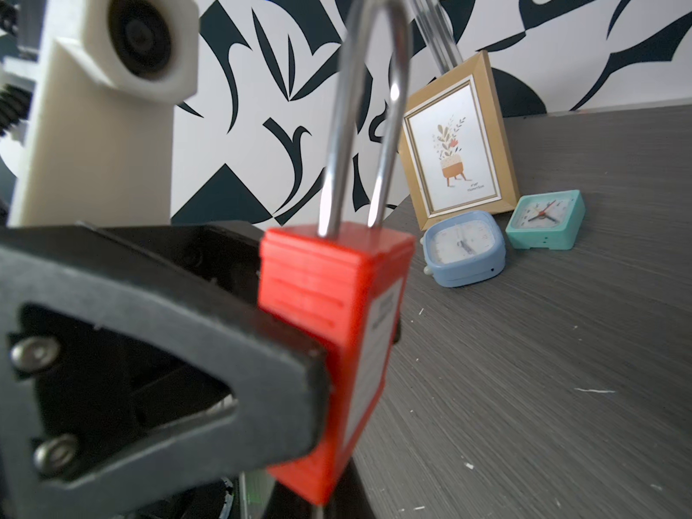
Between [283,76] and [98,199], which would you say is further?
[283,76]

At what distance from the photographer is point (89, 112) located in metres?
0.081

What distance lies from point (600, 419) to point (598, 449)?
20 mm

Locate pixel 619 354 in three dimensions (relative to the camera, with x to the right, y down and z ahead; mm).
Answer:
(221, 73, 260)

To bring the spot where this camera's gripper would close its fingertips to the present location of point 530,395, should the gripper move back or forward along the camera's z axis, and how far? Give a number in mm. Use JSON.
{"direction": "forward", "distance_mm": 183}

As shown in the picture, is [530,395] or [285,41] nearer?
[530,395]

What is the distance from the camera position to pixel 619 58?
438 millimetres

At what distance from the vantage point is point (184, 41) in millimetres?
89

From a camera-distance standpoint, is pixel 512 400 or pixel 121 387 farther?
pixel 512 400

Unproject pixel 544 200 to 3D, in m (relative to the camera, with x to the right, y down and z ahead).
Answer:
(0.233, -0.066, 0.372)

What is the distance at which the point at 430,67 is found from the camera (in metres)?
0.641

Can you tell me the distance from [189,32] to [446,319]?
365 millimetres

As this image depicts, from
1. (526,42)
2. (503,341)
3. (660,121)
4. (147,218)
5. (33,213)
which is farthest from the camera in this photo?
(526,42)

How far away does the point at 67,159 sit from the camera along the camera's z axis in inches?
3.15

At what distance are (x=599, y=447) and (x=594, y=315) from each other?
0.352ft

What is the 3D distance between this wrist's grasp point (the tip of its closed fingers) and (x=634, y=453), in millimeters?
255

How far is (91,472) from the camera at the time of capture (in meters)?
0.055

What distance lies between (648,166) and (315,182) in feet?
1.592

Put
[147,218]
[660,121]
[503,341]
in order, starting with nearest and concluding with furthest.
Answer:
1. [147,218]
2. [503,341]
3. [660,121]

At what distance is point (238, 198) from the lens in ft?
1.874

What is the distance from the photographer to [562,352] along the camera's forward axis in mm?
283

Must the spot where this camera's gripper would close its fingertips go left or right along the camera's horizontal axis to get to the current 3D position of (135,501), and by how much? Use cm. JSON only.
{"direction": "left", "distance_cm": 3.1}

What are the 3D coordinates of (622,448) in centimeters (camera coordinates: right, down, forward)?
(19.3, 12.5, 22.5)

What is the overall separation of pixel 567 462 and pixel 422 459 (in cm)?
11.5

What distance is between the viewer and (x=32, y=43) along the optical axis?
7.5cm

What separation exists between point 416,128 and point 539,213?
0.690 ft

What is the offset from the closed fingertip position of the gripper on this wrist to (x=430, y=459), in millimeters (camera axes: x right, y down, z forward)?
(90, 130, 194)
